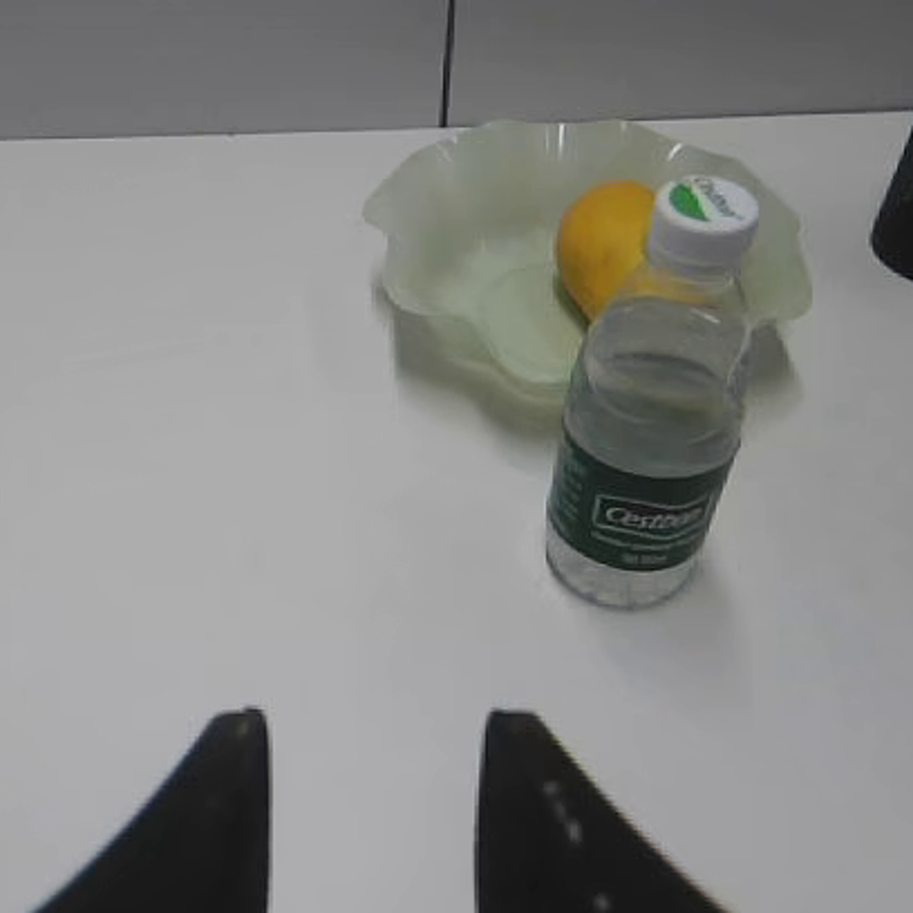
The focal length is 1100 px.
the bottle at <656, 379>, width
About 57 mm, judging by the image.
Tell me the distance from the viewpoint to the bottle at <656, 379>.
The bottle at <656, 379> sits about 362 mm away.
